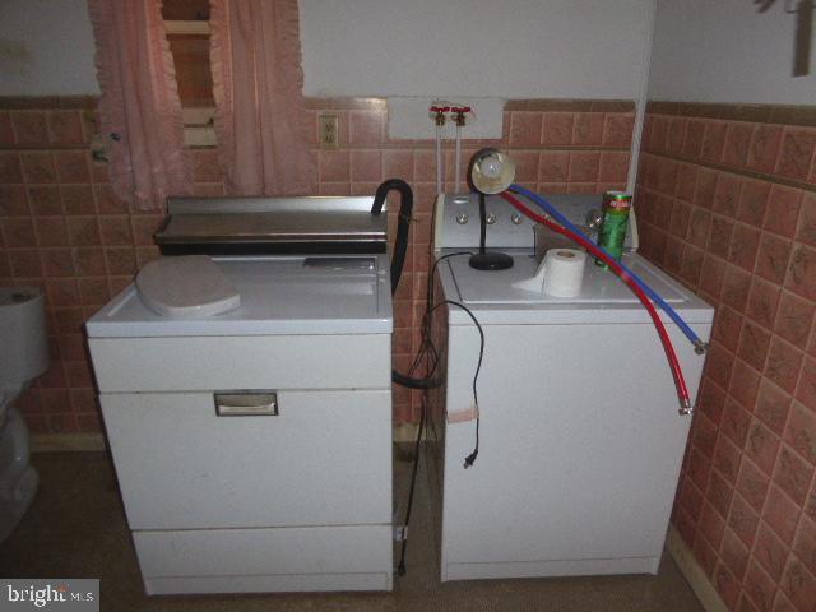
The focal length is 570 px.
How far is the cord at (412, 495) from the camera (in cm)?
190.7
